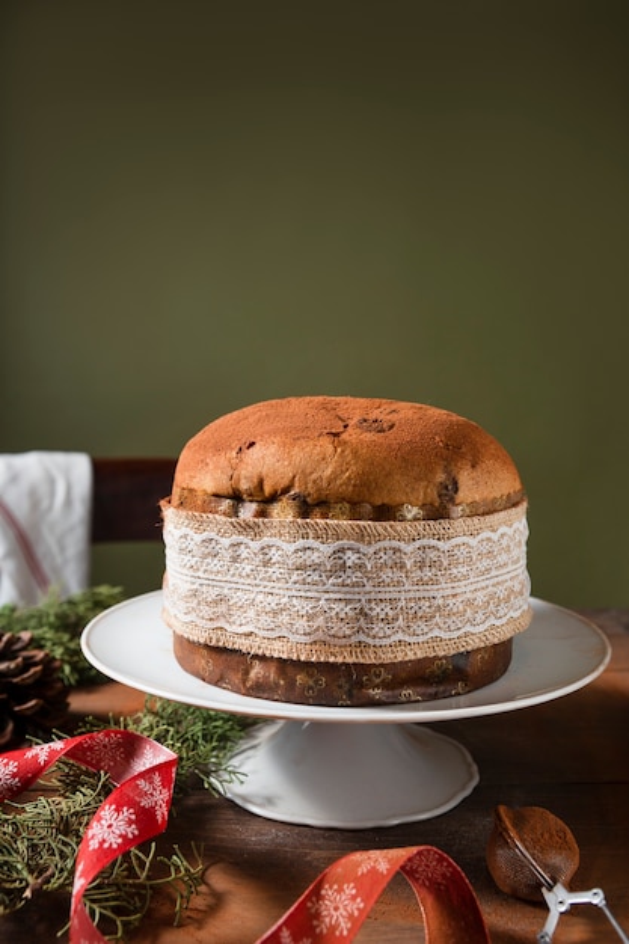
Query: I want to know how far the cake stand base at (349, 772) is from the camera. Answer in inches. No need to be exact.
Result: Roughly 34 inches.
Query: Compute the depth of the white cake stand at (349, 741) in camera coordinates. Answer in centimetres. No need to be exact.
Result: The camera is 89 centimetres from the white cake stand at (349, 741).
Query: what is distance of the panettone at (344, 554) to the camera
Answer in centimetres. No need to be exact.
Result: Approximately 82 centimetres.
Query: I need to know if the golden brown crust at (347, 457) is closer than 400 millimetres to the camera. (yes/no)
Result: No.
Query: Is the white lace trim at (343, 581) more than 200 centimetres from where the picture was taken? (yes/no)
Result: No.
